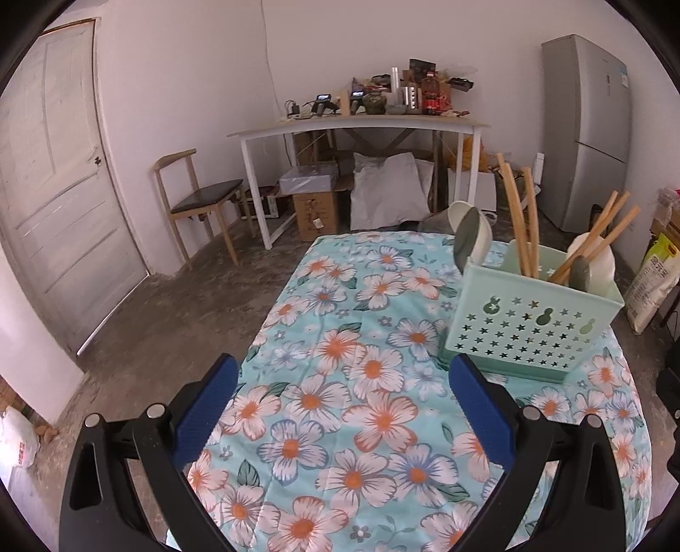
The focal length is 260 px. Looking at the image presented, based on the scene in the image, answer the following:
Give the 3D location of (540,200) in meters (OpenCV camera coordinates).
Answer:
(1.718, -0.732, 1.662)

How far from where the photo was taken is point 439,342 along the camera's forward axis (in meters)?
0.30

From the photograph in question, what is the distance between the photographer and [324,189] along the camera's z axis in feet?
4.35

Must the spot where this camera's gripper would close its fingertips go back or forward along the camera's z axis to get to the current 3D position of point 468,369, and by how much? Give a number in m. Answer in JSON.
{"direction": "back", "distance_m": 0.042}

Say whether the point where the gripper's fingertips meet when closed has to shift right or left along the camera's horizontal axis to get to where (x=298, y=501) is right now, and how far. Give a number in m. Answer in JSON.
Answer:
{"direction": "left", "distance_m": 0.035}

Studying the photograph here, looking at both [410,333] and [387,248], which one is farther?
[387,248]

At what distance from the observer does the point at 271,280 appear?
1.27 m

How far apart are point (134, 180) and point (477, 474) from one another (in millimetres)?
1746

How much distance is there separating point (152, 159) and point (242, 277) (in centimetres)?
93.3

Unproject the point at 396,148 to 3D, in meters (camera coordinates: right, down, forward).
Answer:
(0.421, -1.030, 1.732)

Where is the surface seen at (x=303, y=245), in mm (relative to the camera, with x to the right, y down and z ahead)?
(-212, -239, 1510)

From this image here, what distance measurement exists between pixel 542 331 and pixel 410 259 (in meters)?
0.24

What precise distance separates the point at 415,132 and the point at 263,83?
1.44 meters

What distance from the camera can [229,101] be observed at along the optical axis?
1519 millimetres

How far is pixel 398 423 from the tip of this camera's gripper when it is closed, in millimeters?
140

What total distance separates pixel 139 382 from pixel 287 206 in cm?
160.5

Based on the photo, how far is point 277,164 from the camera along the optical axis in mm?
2241

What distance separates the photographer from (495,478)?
0.521ft

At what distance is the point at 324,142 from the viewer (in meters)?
1.82

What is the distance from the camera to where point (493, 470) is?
16.6cm

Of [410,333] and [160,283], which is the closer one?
[410,333]

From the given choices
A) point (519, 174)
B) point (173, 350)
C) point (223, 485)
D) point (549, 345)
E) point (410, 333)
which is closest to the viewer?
point (223, 485)

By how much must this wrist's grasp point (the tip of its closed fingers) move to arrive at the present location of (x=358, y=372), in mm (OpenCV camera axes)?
(20, 54, 129)

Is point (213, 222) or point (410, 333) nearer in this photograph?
point (410, 333)

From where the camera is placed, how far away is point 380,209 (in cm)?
155.0

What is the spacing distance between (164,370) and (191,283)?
60.0 centimetres

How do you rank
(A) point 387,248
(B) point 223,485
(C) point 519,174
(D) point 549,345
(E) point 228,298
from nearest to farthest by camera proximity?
(B) point 223,485, (D) point 549,345, (A) point 387,248, (E) point 228,298, (C) point 519,174
